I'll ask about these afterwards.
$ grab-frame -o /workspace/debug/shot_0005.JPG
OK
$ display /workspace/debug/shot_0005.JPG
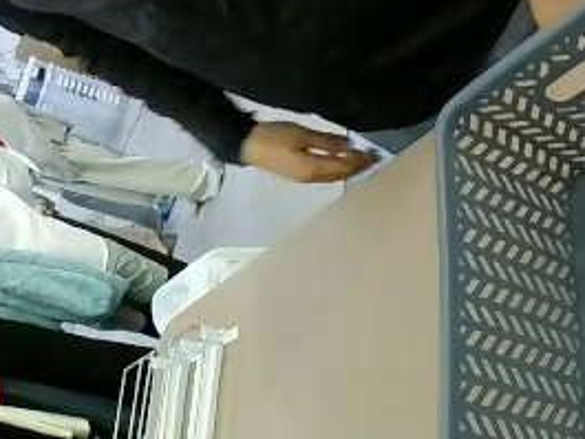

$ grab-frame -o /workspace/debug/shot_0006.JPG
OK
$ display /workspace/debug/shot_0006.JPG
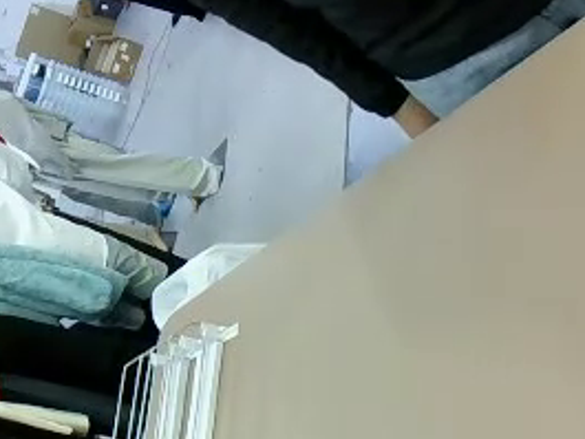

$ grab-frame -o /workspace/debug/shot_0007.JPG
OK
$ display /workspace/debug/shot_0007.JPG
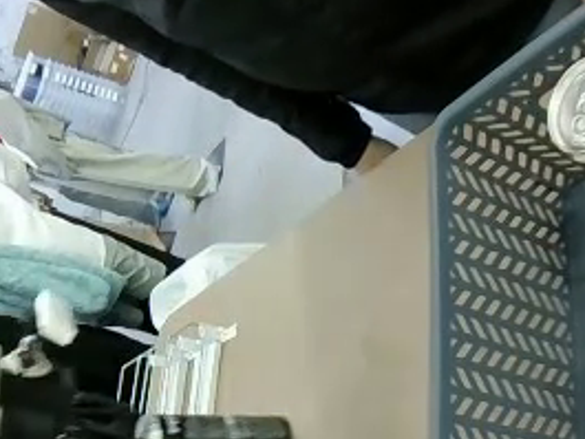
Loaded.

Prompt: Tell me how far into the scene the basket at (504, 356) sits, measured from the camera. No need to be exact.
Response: 49 cm

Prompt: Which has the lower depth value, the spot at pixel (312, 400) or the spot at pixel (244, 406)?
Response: the spot at pixel (312, 400)

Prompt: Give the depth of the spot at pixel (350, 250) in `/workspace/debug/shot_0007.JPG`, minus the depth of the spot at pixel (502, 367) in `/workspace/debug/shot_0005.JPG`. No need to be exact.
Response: 39 cm

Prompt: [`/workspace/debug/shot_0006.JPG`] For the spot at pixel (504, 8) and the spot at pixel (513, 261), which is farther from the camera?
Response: the spot at pixel (504, 8)

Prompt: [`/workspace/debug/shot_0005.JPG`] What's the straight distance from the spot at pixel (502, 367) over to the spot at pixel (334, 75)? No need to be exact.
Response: 37 cm

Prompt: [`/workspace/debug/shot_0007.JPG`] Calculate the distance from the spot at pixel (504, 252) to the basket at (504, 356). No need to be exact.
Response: 7 cm

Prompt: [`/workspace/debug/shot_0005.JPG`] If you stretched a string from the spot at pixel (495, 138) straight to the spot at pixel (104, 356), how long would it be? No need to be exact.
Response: 130 cm

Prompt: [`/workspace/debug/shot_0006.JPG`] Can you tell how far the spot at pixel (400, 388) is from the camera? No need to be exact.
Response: 71 cm

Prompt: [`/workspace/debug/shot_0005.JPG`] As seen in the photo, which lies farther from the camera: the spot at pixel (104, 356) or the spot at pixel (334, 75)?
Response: the spot at pixel (104, 356)

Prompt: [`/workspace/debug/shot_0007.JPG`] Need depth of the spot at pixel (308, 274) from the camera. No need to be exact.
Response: 95 cm

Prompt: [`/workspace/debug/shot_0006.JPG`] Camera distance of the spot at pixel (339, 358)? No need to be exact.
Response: 83 cm

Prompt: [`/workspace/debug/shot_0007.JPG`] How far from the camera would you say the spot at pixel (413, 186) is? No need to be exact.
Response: 80 cm

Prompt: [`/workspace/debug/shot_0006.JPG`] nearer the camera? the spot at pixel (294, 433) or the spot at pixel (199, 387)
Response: the spot at pixel (294, 433)

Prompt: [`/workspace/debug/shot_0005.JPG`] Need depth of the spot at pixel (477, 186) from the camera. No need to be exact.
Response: 54 cm

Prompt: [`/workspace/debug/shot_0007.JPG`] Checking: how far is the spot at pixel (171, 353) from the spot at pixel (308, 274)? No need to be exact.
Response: 41 cm

